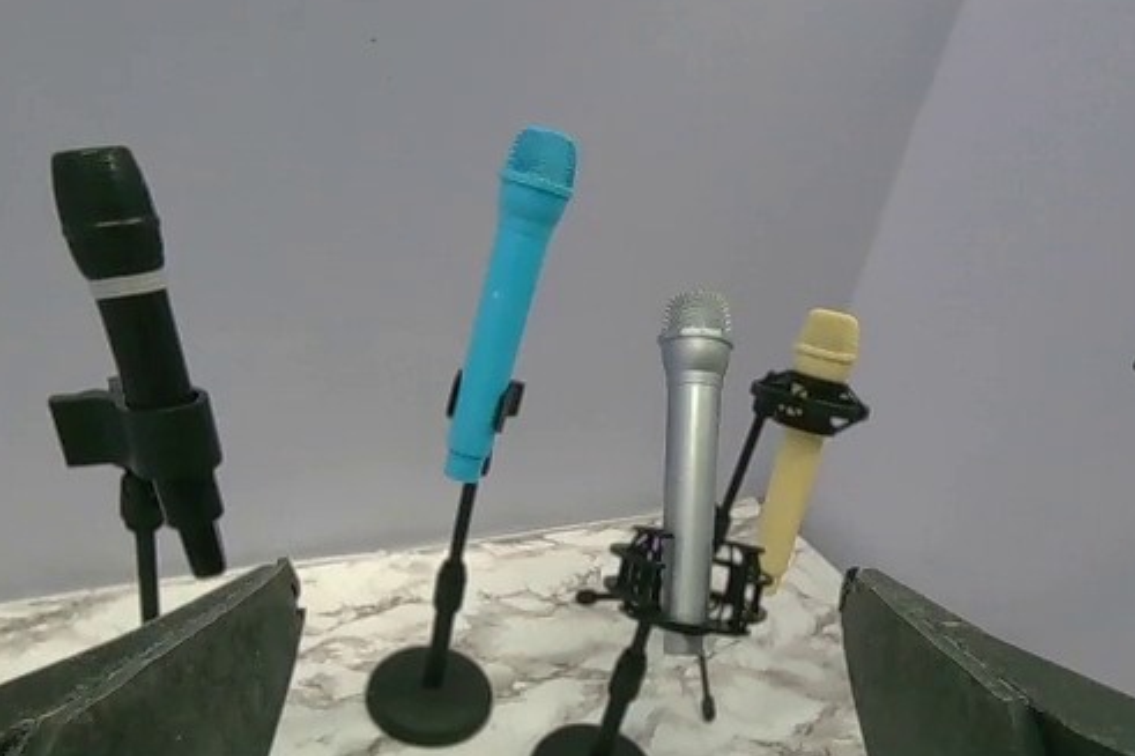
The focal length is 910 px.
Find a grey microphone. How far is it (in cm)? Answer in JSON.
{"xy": [696, 338], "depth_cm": 58.1}
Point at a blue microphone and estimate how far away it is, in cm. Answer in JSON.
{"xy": [537, 181], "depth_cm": 56.4}
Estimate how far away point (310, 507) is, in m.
0.895
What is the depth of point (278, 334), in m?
0.783
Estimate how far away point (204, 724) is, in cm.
11.5
